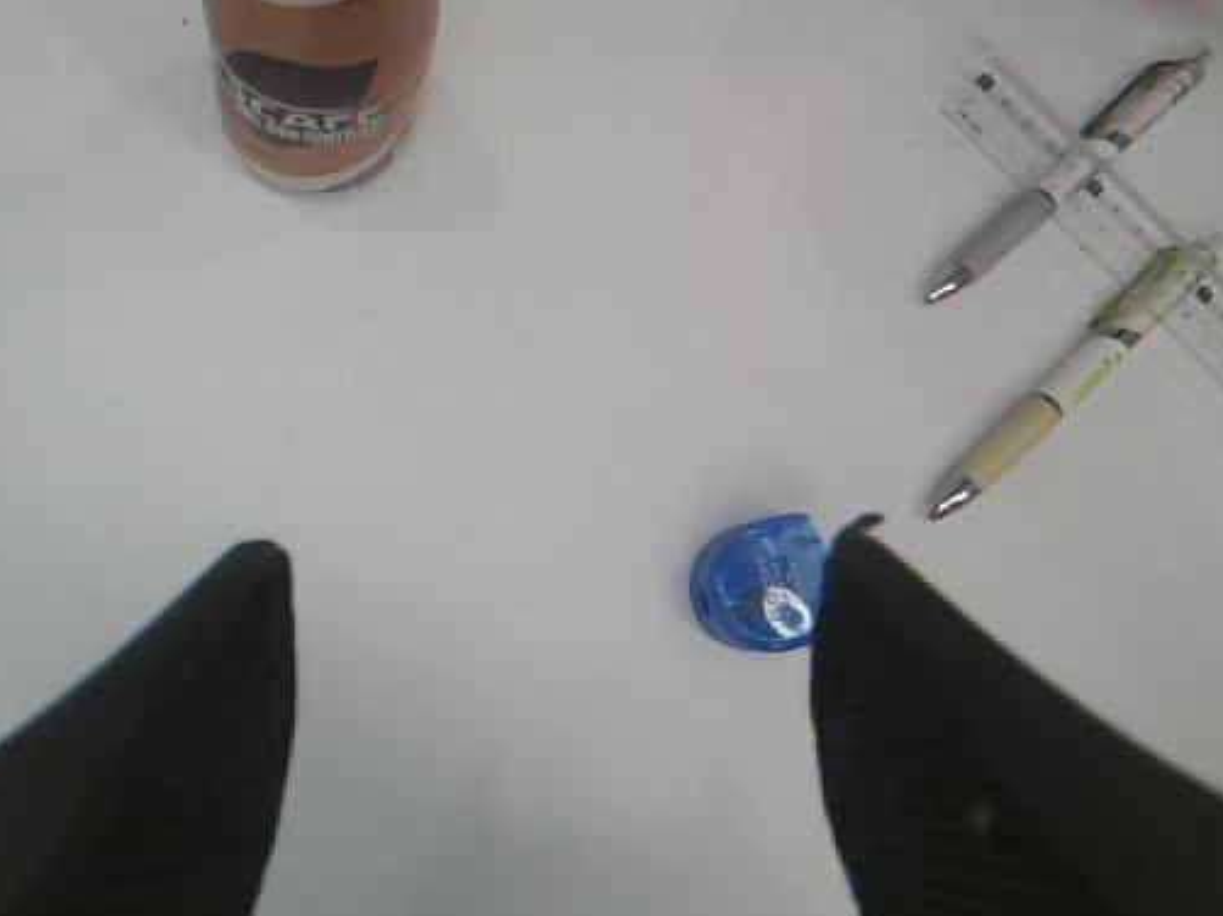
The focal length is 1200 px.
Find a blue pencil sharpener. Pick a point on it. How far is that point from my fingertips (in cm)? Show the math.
Where the fingertips would meet: pixel (558, 625), depth ~ 12.0 cm
Blue pencil sharpener: pixel (758, 578), depth ~ 34.0 cm
Ahead = object depth - fingertip depth = 34.0 - 12.0 = 22.0 cm
Right of the fingertips ~ 6.1 cm
Down from the fingertips ~ 4.4 cm
Total distance = sqrt(ahead**2 + right**2 + down**2) = sqrt(22.0**2 + 6.1**2 + 4.4**2) = 23.3 cm
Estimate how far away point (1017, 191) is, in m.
0.405
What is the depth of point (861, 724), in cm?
10.4
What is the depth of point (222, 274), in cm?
34.7
